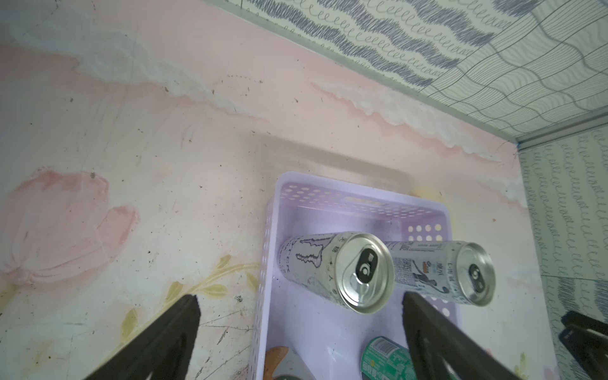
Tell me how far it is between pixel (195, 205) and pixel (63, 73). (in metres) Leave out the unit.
0.203
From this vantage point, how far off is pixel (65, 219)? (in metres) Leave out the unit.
0.217
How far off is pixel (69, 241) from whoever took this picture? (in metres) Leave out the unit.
0.214
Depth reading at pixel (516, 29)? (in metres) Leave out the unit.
0.353
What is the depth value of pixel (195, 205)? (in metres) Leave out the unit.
0.263
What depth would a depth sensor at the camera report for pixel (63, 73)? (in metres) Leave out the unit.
0.244
